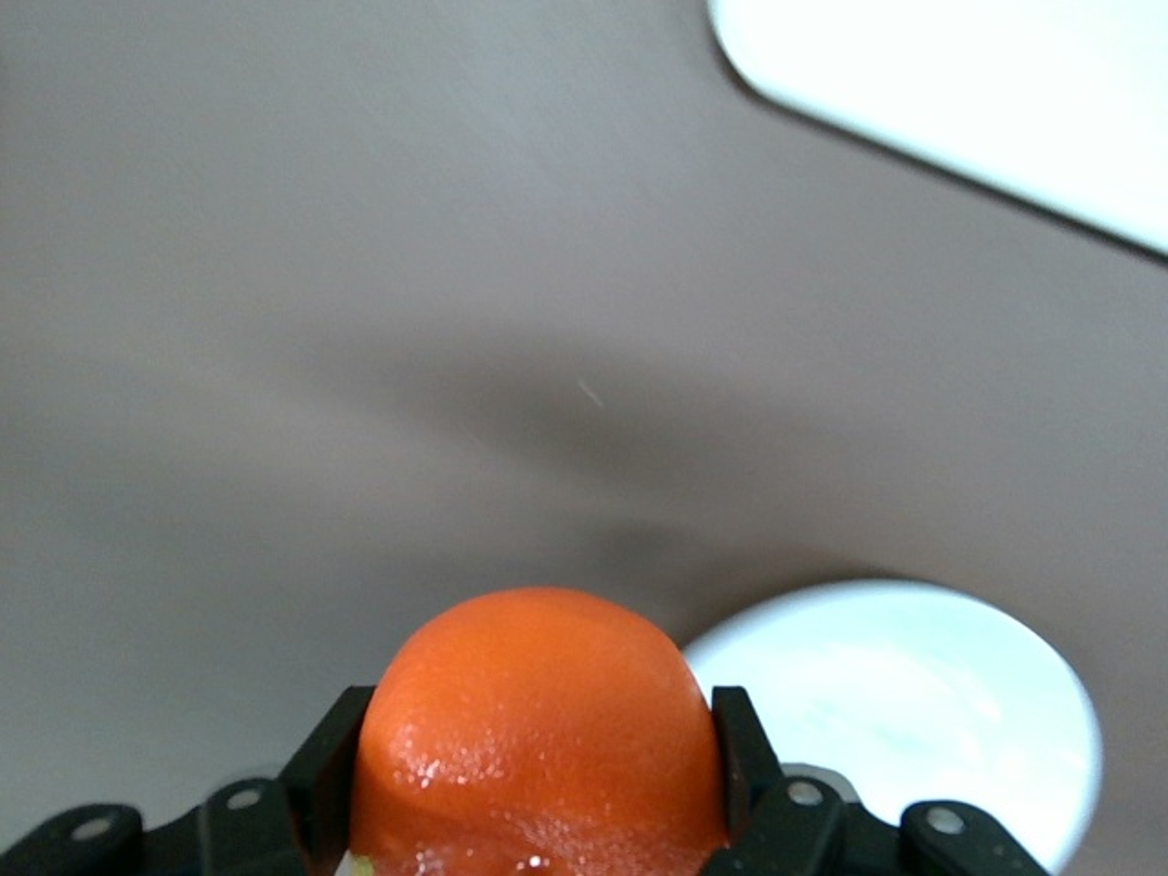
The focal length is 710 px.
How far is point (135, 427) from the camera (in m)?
0.290
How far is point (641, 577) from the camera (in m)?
0.322
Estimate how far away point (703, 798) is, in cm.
12.6
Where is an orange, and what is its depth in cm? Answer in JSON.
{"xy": [537, 730], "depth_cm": 12.0}
